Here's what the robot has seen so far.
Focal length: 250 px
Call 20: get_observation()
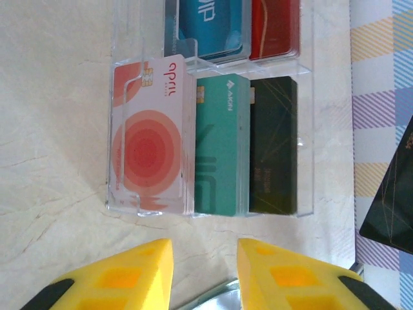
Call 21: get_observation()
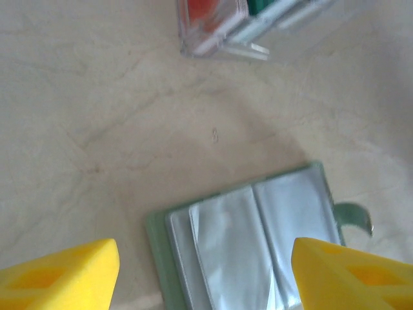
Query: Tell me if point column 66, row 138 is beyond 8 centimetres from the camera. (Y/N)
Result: Y
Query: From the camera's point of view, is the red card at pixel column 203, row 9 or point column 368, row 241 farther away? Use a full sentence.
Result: Seen from the camera, of point column 368, row 241 and the red card at pixel column 203, row 9 the further one is point column 368, row 241.
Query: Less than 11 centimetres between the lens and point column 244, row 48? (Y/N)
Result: N
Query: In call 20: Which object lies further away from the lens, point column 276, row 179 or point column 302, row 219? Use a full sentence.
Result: Of point column 276, row 179 and point column 302, row 219, the more distant from the viewpoint is point column 302, row 219.
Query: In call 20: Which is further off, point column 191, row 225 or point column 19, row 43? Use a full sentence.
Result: As for point column 191, row 225 and point column 19, row 43, the farther away is point column 191, row 225.
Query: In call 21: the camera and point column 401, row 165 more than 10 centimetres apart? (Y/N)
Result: Y
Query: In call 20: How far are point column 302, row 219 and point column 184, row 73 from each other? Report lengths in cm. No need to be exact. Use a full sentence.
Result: From point column 302, row 219 to point column 184, row 73 it is 33 centimetres.
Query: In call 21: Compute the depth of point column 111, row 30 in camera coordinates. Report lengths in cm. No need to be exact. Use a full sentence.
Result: Measured from the camera, point column 111, row 30 is 18 centimetres away.
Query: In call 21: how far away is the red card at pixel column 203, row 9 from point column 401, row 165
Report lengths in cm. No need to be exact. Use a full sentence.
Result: Between point column 401, row 165 and the red card at pixel column 203, row 9, the distance is 25 centimetres.
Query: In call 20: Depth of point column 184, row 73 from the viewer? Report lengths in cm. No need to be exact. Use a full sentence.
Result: From the lens, point column 184, row 73 is about 15 centimetres away.
